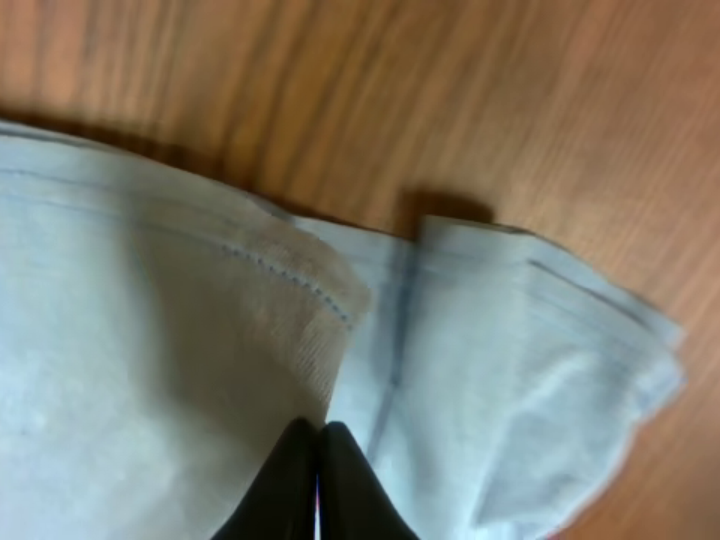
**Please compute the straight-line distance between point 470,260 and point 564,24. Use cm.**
Approximately 7.0 cm.

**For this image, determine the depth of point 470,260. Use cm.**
14.5 cm.

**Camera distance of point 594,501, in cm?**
Somewhere near 21.7 cm.

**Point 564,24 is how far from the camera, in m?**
Somewhere near 0.140 m.

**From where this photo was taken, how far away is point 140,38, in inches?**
That's 4.9 in.

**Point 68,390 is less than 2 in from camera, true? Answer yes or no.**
No.

